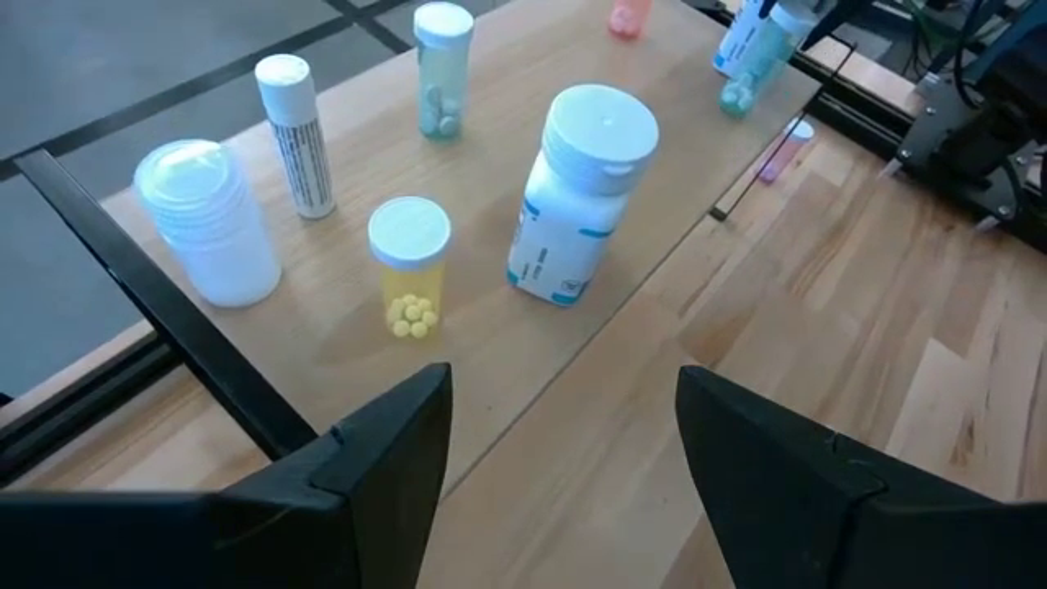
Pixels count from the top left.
the big white bottle near 601,125 max extent: 0.09m
the white cap near 409,226–the big white bottle near 601,125 distance: 0.07m
the big white bottle near 601,125 physical width: 0.04m
the big white bottle near 601,125 observed depth: 0.18m
lens-to-white cap near 409,226 distance: 0.17m
